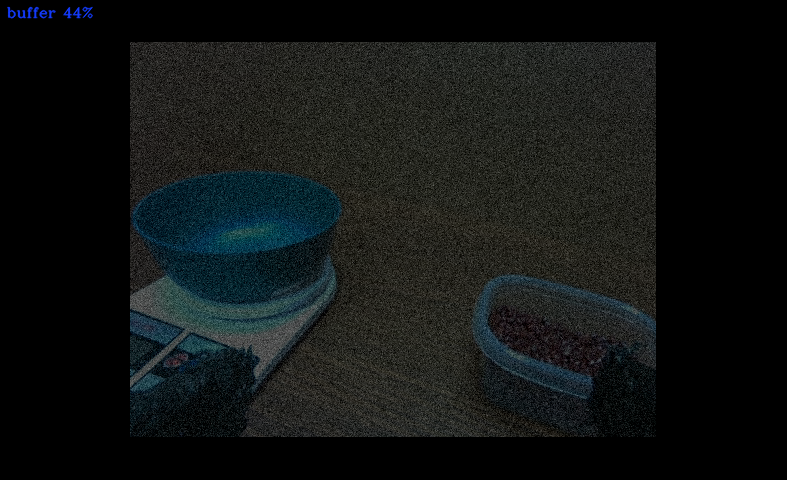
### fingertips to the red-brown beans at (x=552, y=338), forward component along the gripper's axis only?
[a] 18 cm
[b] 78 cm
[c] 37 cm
[a] 18 cm

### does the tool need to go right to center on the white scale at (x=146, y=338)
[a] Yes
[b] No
[b] No

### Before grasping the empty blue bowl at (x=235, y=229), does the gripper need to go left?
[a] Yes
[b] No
[a] Yes

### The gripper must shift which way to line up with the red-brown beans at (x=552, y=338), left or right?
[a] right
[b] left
[a] right

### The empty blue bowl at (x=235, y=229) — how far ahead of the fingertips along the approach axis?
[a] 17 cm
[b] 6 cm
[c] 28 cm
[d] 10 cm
[c] 28 cm

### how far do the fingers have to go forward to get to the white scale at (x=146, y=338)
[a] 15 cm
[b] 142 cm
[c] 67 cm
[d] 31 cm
[a] 15 cm

